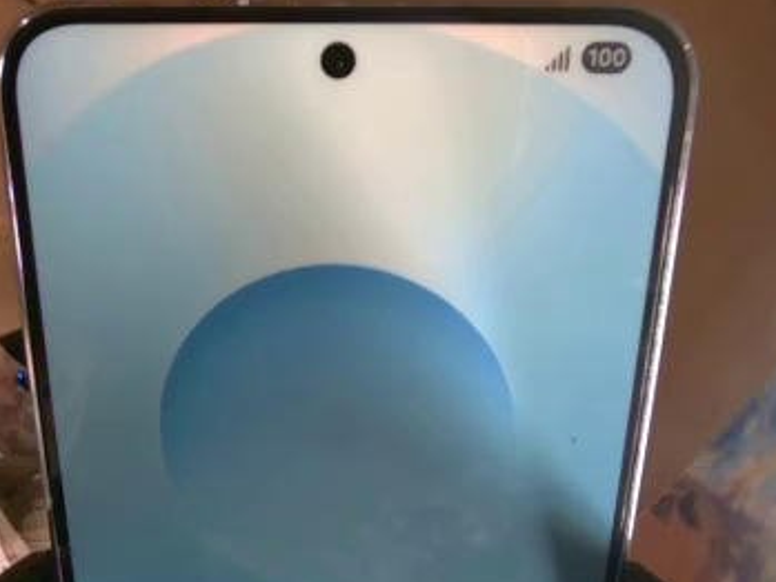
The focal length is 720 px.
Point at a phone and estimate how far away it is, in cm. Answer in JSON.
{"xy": [345, 192], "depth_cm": 7.5}
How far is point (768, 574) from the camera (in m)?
2.088
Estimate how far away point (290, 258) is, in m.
0.078
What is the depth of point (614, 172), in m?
0.074
